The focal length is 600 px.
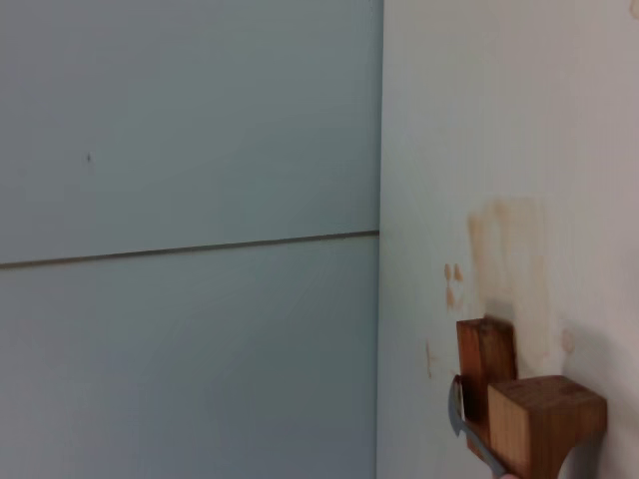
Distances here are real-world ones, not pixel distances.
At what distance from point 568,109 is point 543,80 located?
2.1 cm

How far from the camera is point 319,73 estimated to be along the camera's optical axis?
1.500 feet

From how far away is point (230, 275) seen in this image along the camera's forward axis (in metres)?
0.486

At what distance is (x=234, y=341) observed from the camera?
1.649 feet

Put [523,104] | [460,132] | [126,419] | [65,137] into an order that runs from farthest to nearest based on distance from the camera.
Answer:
[126,419] > [65,137] > [460,132] > [523,104]

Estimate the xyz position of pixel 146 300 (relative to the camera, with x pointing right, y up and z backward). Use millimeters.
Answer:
(-142, -47, -478)

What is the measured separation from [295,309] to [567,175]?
12.53 inches

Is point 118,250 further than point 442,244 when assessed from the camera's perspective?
Yes

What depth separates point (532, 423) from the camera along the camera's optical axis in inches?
8.12

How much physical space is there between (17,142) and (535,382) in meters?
0.378

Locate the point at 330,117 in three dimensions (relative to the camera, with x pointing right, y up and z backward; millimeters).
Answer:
(4, 96, -467)

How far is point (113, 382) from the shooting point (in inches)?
19.34

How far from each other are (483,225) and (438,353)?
0.378 ft

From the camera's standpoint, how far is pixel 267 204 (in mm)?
474

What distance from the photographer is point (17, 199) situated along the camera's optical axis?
1.442 ft

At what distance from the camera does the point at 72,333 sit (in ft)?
1.558

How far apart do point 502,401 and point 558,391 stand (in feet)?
0.065

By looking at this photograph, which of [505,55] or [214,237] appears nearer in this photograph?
[505,55]

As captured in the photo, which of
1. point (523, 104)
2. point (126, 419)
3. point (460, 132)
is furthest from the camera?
point (126, 419)

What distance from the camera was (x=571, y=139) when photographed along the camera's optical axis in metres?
0.215

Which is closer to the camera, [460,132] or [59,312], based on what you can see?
[460,132]

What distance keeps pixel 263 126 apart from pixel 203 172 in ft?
0.188

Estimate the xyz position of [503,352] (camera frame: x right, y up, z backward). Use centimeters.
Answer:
(8.0, -5.1, -27.5)
